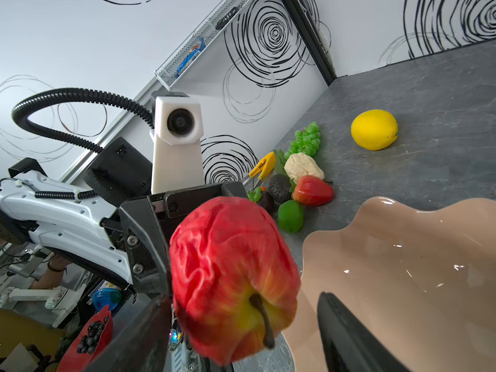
If a grayscale depth render shows close things white and distant things black, which would be blacker, the red fruit at pixel (x=234, y=268) or the lemon at pixel (x=375, y=128)? the lemon
If the lemon at pixel (x=375, y=128) should be pushed away from the red fruit at pixel (x=234, y=268), do the fingers go on its left or right side in the camera image? left
Suppose the image is rotated so its left edge becomes the top edge. Would the lemon at pixel (x=375, y=128) be above or below the red fruit at pixel (x=234, y=268)? below
Is the claim 'the red fruit at pixel (x=234, y=268) is nearer the camera than the lemon at pixel (x=375, y=128)' false? no
